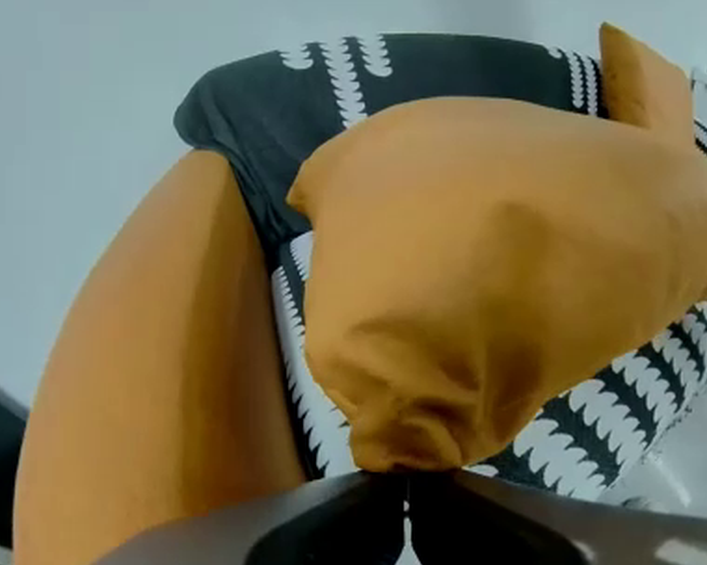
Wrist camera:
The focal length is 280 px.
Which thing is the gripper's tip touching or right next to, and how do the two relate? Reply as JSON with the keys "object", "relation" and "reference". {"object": "mustard-orange cushion", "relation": "next to", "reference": "gripper tips"}
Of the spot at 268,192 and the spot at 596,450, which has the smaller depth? The spot at 596,450.
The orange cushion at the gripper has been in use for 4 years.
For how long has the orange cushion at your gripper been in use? It has been in use for 4 years.
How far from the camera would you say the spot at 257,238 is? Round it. About 48 cm.
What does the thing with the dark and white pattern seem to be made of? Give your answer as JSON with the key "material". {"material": "fabric"}
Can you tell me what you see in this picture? My gripper's dark tips are at a soft mustard-orange cushion, with dark fabric patterned in white behind it, more orange material around it and a pale background.
